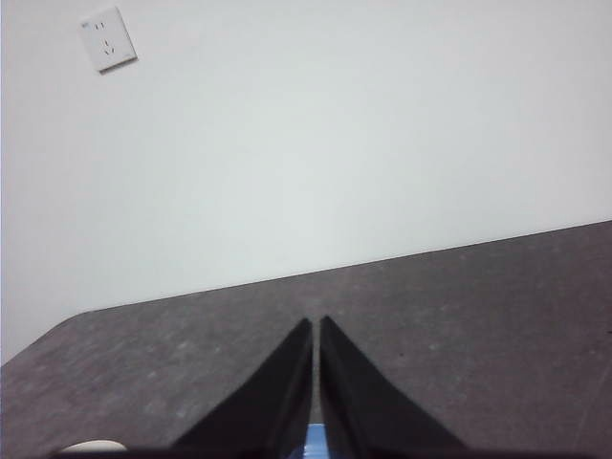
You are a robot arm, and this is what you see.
Operator: I want to know how far the spot at pixel (264, 203) is from the spot at pixel (195, 356). Answer in m. Number only.
Robot: 0.301
Operator: I want to know how far the spot at pixel (539, 335) is from the spot at pixel (431, 431). Answer in m. Number only.
Robot: 0.500
Operator: I want to know how far the spot at pixel (32, 241) is from the spot at pixel (239, 415). Answer in m. Number only.
Robot: 1.073
Operator: Checking: how far is the spot at pixel (456, 308) from my camera right now in m? Number only.
Robot: 0.597
Operator: Is it the case that the spot at pixel (32, 241) lies farther from the camera than the spot at pixel (195, 356)? Yes or no?
Robot: Yes.
Operator: Assess if the spot at pixel (431, 431) is at a larger distance from the camera than the spot at pixel (264, 203). Yes or no?
Robot: No.
Operator: distance camera the spot at pixel (539, 335)
Answer in m. Number only.
Robot: 0.499
Operator: What's the distance to the spot at pixel (239, 415) from the camera position in m? Number only.
Robot: 0.075
